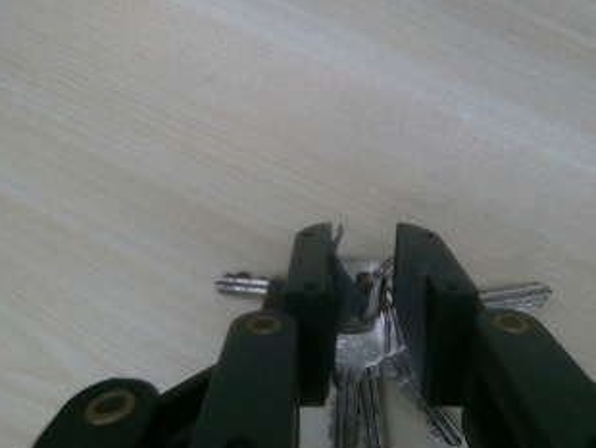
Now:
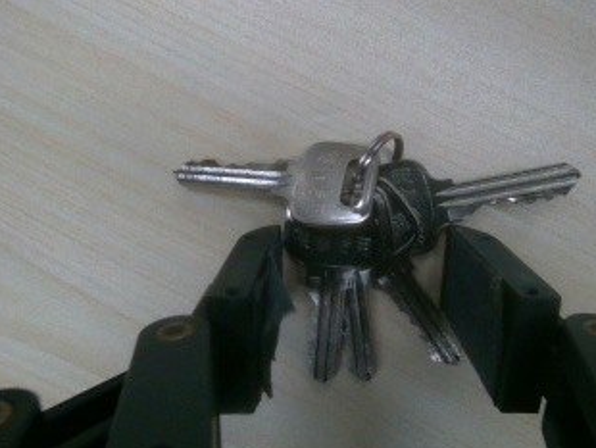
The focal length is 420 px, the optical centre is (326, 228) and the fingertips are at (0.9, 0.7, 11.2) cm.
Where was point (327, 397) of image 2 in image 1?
out of view
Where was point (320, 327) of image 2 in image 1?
[338, 413]
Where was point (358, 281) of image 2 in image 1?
[369, 374]
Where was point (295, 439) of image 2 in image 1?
out of view
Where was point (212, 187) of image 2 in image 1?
[245, 296]
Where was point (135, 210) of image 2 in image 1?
[181, 314]
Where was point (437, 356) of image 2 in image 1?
[441, 439]
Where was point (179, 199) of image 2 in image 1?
[218, 304]
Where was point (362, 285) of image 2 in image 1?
[372, 376]
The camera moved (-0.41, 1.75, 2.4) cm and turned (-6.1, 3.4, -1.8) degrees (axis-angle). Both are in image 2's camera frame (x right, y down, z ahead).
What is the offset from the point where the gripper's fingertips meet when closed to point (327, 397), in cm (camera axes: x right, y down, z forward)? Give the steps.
In image 1: out of view, so can't triangulate
Estimated depth ≈ 12.5 cm
Right of the camera = (x - centre x) × depth / focal length = (327 - 326) × 12.5 / 420 = 0.0 cm
Down from the camera = (y - centre y) × depth / focal length = (397 - 228) × 12.5 / 420 = 5.0 cm
Offset = (right, down, depth) - fingertips = (0.0, 5.0, 12.5) - (0.9, 0.7, 11.2) = (-0.9, 4.3, 1.3) cm
Between the fingers? no
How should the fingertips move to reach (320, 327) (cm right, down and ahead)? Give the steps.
In image 1: (338, 413)
Lens distortion: small
With the camera's turn undone = (338, 413) rotated by (6.1, -3.4, 1.8) degrees = (308, 362)
Disparity in y = 362 - 327 = 35 px
Pixels from centre = 362 - 228 = 134 px
Depth = (focal length × move down - pixels from centre × move ahead) / disparity = (420 × 1.75 - 134 × 2.4) / 35 = (735 - 321.6) / 35 = 413.4 / 35 = 11.8 cm
Right of the camera = (x - centre x) × depth / focal length = (320 - 326) × 11.8 / 420 = -0.2 cm
Down from the camera = (y - centre y) × depth / focal length = (327 - 228) × 11.8 / 420 = 2.8 cm
Offset = (right, down, depth) - fingertips = (-0.2, 2.8, 11.8) - (0.9, 0.7, 11.2) = (-1.1, 2.1, 0.6) cm
Between the fingers? no
